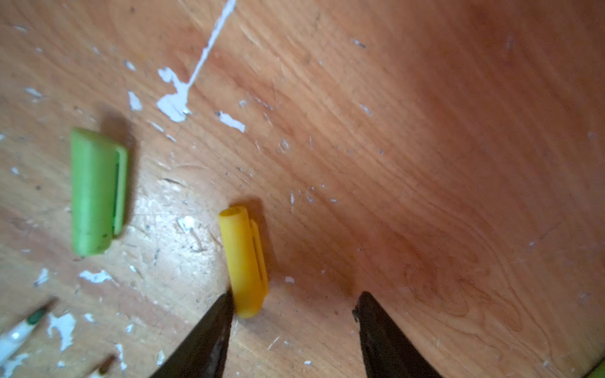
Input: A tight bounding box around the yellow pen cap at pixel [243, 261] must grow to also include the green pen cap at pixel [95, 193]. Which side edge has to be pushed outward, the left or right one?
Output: left
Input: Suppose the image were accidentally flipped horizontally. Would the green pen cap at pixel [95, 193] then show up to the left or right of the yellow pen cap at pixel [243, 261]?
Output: right
